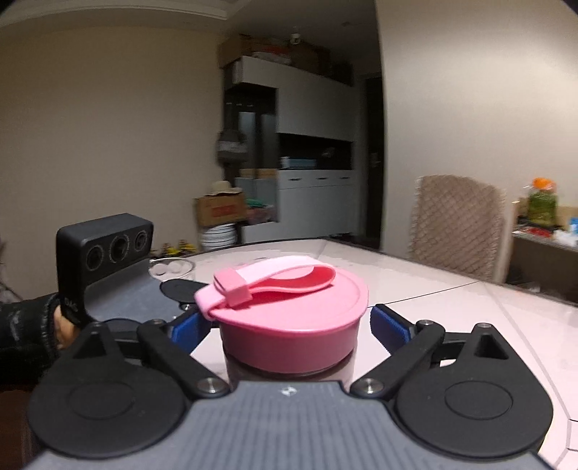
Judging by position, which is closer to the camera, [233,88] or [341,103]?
[233,88]

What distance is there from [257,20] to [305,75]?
2.539 feet

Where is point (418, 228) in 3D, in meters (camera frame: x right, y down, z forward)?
(0.582, -0.070, 1.118)

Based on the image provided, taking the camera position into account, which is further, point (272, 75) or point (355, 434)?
point (272, 75)

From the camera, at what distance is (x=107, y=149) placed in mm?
1681

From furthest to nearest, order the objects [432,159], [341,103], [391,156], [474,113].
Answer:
[341,103] → [391,156] → [432,159] → [474,113]

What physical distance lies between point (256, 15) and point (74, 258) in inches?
96.90

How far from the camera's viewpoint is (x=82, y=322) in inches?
5.26

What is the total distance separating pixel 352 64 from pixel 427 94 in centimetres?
212.9

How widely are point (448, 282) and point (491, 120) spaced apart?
37.79 inches

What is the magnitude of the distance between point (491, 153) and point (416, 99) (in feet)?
1.57

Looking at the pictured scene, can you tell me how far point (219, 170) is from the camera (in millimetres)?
2371

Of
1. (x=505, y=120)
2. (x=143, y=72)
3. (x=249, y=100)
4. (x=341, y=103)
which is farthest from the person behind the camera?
(x=341, y=103)

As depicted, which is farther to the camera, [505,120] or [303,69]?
[303,69]

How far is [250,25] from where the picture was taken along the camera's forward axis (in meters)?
1.81

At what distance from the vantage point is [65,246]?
0.12 meters

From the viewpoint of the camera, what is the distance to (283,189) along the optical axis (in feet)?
8.04

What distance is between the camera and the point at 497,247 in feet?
2.92

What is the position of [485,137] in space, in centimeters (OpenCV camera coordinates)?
(88.6, -48.1, 91.1)

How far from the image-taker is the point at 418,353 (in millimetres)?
73

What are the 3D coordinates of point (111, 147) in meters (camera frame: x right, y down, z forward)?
(-1.417, -0.766, 1.698)

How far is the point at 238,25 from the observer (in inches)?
71.15

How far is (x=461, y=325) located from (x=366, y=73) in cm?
320.0
